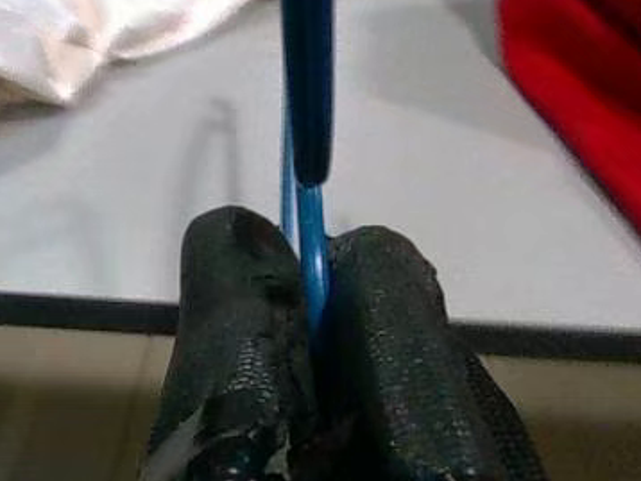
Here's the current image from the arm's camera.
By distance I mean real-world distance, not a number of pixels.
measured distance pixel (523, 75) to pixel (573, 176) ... 3.2 inches
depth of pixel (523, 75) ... 14.6 inches
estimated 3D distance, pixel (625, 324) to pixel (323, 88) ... 8.0 inches
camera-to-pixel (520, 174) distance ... 12.3 inches
